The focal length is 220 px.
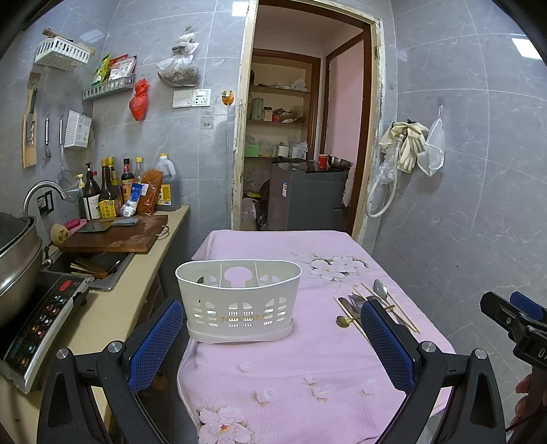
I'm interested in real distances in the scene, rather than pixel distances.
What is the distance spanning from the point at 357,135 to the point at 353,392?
1631 mm

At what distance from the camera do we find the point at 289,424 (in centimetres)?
18.1

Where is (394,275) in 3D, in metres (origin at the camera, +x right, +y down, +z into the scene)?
(0.673, 0.286, 1.052)

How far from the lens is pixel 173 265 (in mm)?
1059

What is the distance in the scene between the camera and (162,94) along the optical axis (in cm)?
76.9

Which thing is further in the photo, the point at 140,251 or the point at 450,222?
the point at 450,222

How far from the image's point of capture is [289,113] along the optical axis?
2.151 meters

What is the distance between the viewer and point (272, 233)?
0.728 m

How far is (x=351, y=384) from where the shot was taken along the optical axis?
0.758 feet

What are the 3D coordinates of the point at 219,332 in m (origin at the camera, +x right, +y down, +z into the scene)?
(-0.086, 0.174, 0.307)

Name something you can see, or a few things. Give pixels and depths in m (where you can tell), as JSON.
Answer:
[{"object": "pink floral tablecloth", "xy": [311, 374], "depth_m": 0.251}, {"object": "kitchen counter", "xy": [108, 310], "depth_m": 0.319}, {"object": "cutting board", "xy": [112, 235], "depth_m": 0.562}, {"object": "induction cooker", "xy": [41, 332]}, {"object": "white slotted utensil holder", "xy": [239, 303], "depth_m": 0.288}]

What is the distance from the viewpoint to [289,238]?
714 mm

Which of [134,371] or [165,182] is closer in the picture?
[134,371]

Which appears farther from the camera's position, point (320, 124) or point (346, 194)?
point (320, 124)

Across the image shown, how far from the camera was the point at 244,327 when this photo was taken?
1.008 ft

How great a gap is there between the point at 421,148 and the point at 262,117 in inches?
66.38

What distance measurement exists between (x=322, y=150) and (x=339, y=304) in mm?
1946

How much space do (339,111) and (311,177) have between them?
81.7 centimetres
